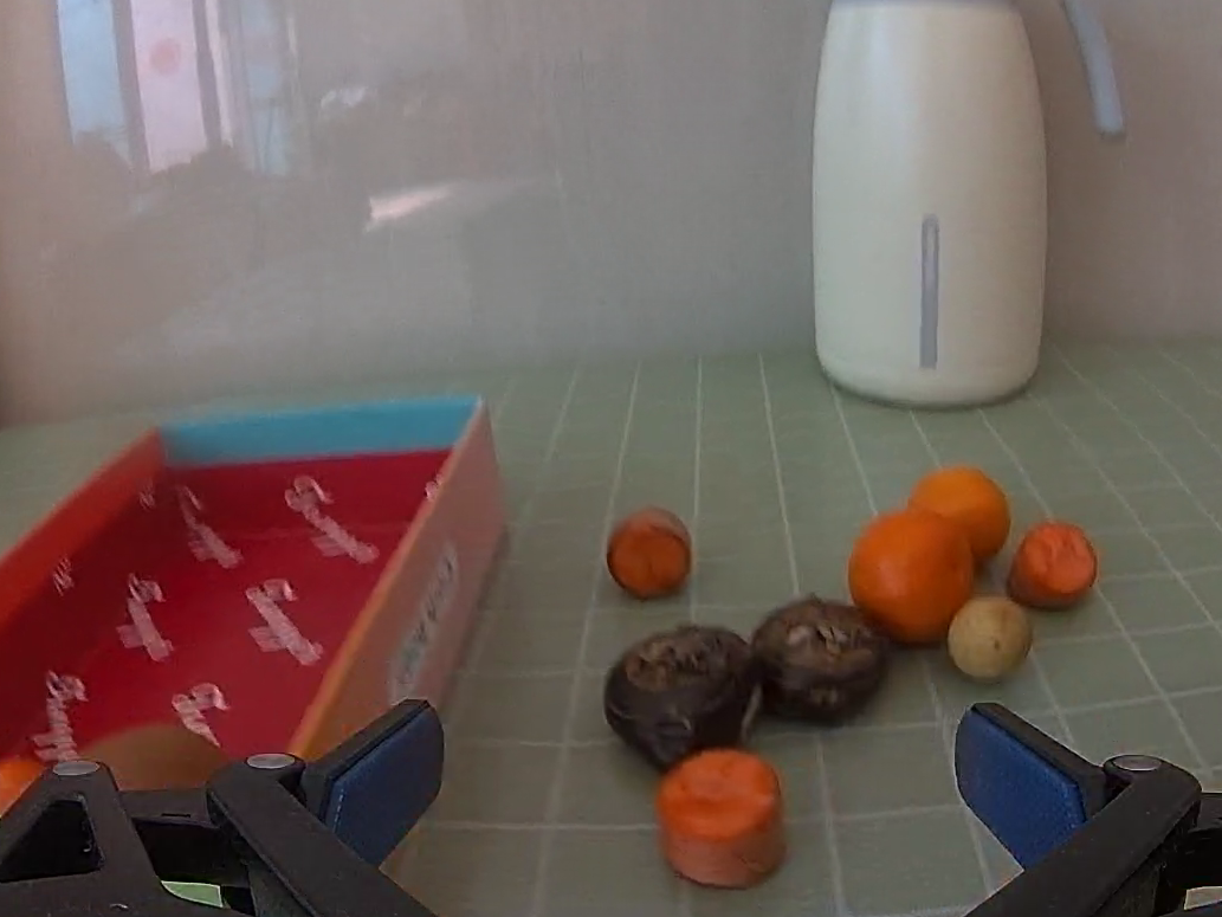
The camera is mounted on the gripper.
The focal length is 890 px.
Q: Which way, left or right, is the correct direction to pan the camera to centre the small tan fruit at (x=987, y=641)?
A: right
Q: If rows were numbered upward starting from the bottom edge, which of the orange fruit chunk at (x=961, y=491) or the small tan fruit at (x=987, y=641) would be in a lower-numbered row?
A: the small tan fruit
